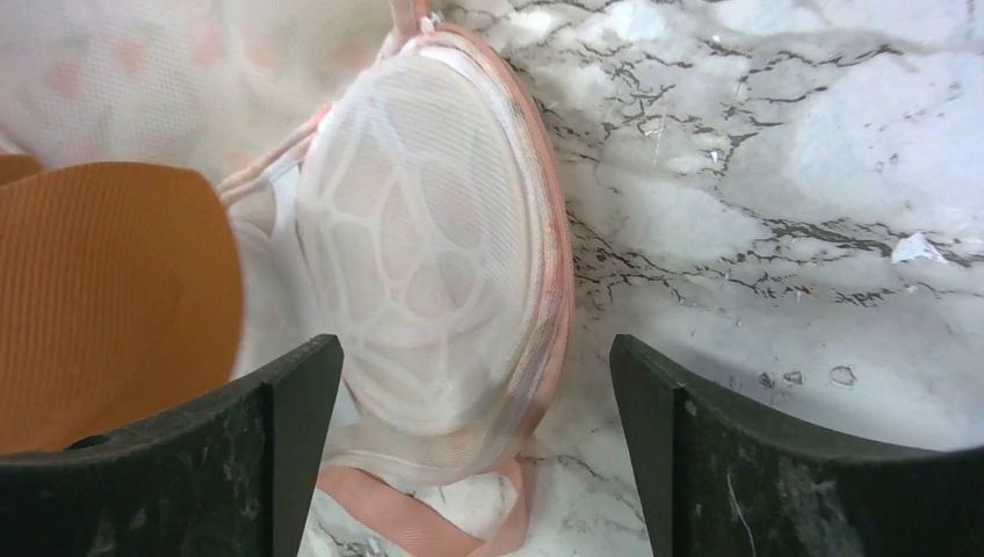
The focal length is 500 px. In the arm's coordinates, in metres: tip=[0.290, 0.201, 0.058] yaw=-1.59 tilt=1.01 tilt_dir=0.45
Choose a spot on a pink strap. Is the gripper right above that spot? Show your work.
Pink strap: at (404, 521)
Spot straight below the gripper: (501, 338)
Gap right in the image ≈ -0.080 m
Gap up in the image ≈ -0.098 m
Image right, in the arm's axes = (cos(yaw), sin(yaw)) = (cos(-1.59), sin(-1.59)) = (-0.019, -1.000)
Image up, in the arm's axes = (-sin(yaw), cos(yaw)) = (1.000, -0.019)
Move = gap right × image right + gap up × image up = -0.080 × (-0.019, -1.000) + (-0.098) × (1.000, -0.019) = (-0.096, 0.082) m
Target = tip + move = (0.290, 0.201) + (-0.096, 0.082) = (0.194, 0.283) m
Length of the move = √((-0.096)² + 0.082²) = 0.126 m
Lined up (within 0.02 m)? 0.126 ≥ 0.02, so no
